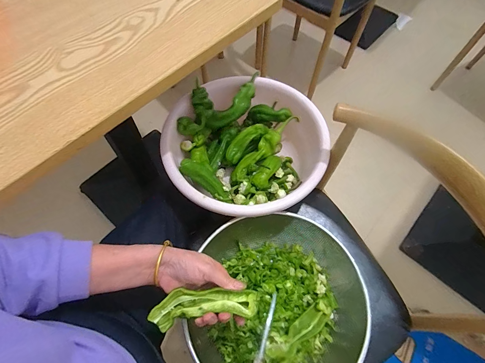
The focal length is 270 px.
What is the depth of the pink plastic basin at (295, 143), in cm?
60.8
